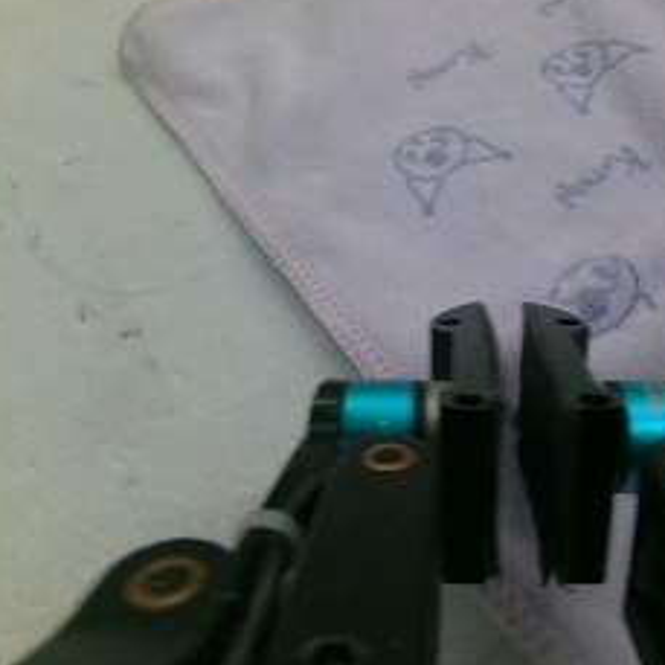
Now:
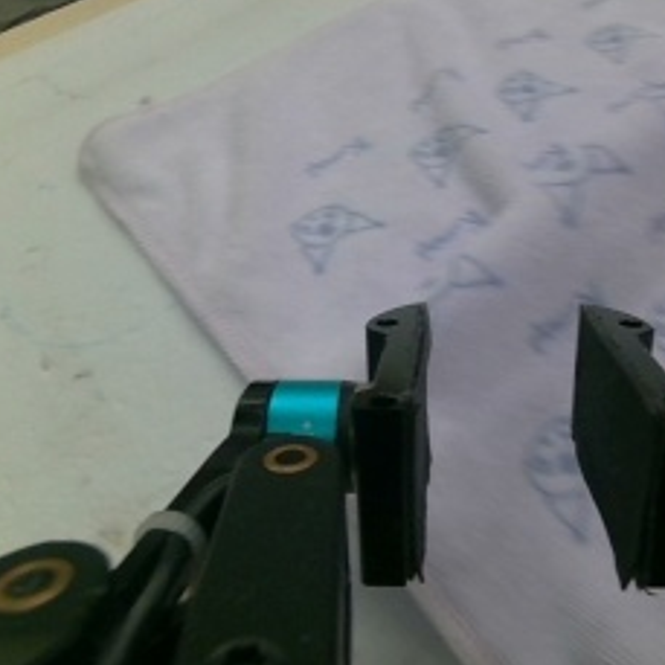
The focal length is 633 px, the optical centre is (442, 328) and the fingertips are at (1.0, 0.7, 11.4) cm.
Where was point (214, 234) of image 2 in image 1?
[291, 154]
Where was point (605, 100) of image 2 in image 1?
out of view
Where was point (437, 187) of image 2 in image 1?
[578, 113]
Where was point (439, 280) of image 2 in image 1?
[585, 233]
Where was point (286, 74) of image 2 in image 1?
out of view
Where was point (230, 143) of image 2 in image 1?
[310, 41]
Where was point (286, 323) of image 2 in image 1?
[386, 275]
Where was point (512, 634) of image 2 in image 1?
out of view
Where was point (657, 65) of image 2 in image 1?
out of view
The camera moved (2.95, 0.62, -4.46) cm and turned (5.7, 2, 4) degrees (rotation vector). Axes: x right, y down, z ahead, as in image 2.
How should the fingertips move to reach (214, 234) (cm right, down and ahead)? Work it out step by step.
Match in image 1: (291, 154)
Lens distortion: small
With the camera's turn undone = (291, 154) rotated by (-5.7, -2, -4) degrees = (261, 230)
Parallax in x = 261 − 214 = 47 px
Pixels from centre = 261 − 442 = -181 px
Depth = (focal length × move right − pixels from centre × move ahead) / parallax = (633 × 2.95 − (-181) × (-4.46)) / 47 = (1867.35 − 807.26) / 47 = 1060.09 / 47 = 22.6 cm
Right of the camera = (x − centre x) × depth / focal length = (214 − 442) × 22.6 / 633 = -8.1 cm
Down from the camera = (y − centre y) × depth / focal length = (234 − 328) × 22.6 / 633 = -3.4 cm
Offset = (right, down, depth) − fingertips = (-8.1, -3.4, 22.6) − (1.0, 0.7, 11.4) = (-9.1, -4.1, 11.2) cm
Between the fingers? no
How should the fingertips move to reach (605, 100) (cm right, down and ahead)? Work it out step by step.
Match in image 1: out of view, so can't triangulate
Depth by eye ≈ 24.3 cm
Right of the camera = (x − centre x) × depth / focal length = (605 − 442) × 24.3 / 633 = 6.3 cm
Down from the camera = (y − centre y) × depth / focal length = (100 − 328) × 24.3 / 633 = -8.8 cm
Offset = (right, down, depth) − fingertips = (6.3, -8.8, 24.3) − (1.0, 0.7, 11.4) = (5.3, -9.5, 12.9) cm
Between the fingers? no
